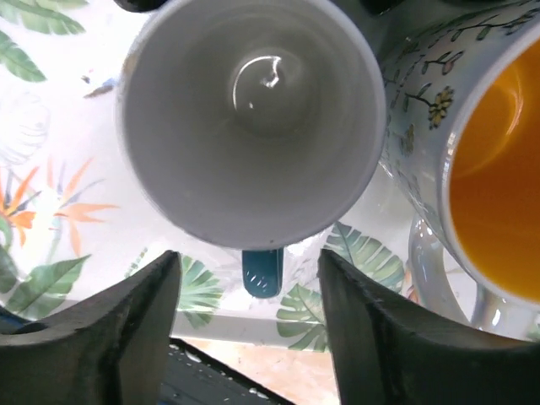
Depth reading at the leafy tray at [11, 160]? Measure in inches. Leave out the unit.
9.3
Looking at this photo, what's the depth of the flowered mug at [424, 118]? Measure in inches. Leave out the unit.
4.3
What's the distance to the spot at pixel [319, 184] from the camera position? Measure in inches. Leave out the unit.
5.0
